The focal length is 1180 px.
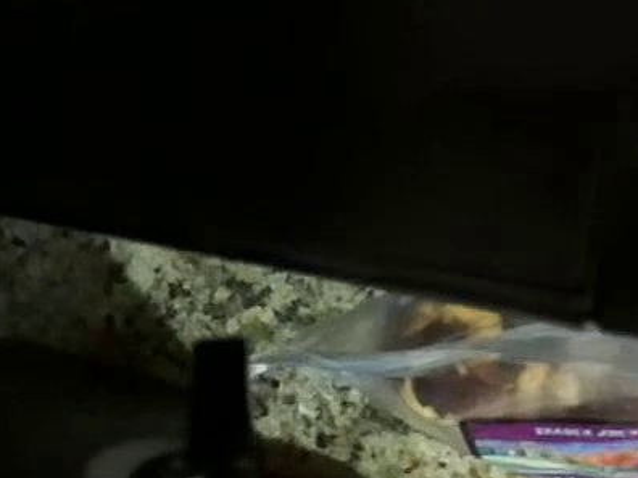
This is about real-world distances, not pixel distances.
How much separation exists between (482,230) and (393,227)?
0.050 ft

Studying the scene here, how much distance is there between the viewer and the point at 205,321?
534 millimetres

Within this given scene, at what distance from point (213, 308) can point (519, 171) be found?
0.349 metres

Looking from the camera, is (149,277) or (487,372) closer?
(487,372)

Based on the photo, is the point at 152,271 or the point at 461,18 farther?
the point at 152,271

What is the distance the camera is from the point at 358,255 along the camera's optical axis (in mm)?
205

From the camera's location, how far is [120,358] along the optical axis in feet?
1.794

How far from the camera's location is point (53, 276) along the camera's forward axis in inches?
21.90

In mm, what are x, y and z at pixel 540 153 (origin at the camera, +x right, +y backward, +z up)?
(36, -194, 14)

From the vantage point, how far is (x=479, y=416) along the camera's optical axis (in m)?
0.490

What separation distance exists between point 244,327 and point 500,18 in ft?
1.137

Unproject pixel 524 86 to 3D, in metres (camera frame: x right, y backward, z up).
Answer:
(0.033, -0.195, 0.025)

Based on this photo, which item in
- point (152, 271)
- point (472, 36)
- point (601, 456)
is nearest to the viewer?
point (472, 36)

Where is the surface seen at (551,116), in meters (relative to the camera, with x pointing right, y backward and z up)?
(0.037, -0.194, 0.020)

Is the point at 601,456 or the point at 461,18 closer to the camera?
the point at 461,18

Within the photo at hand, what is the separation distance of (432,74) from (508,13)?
0.015m

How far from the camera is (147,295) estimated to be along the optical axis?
1.780 feet

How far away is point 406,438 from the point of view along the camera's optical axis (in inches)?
19.84

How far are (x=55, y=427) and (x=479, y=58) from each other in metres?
0.244

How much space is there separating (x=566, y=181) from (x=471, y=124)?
0.018 metres

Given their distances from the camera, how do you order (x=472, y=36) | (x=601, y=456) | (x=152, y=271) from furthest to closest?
(x=152, y=271), (x=601, y=456), (x=472, y=36)

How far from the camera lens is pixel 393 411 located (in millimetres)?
506

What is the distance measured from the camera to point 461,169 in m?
0.199
